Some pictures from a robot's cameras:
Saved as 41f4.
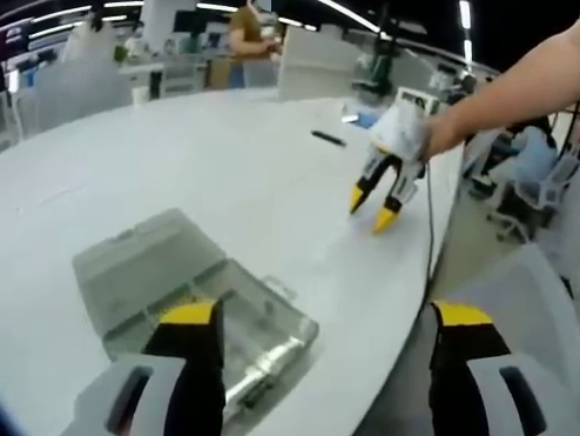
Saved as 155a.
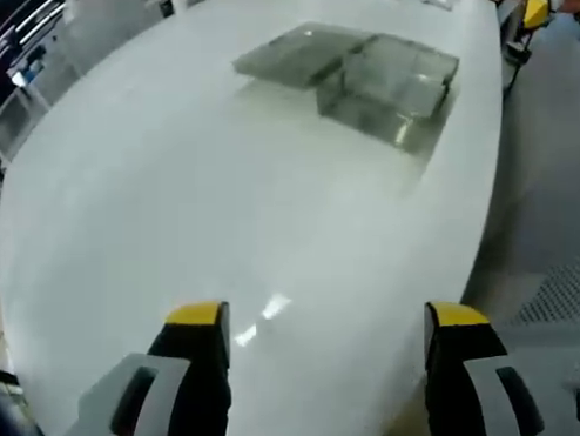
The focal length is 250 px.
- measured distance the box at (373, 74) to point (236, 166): 16.5 centimeters
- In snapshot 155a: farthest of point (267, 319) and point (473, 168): point (473, 168)
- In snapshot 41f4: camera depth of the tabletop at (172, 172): 45.2 centimeters
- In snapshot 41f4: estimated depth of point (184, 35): 293.1 centimeters
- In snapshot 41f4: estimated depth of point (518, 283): 14.9 centimeters
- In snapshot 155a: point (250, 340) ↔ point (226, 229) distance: 8.9 centimeters
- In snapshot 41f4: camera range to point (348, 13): 373.9 centimeters
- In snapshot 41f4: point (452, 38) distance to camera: 330.8 centimeters
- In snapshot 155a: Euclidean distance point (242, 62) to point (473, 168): 28.8 centimeters
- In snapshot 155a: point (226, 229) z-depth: 19.9 centimeters
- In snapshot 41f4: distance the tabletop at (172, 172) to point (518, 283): 55.5 centimeters
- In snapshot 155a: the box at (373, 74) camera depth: 21.2 centimeters
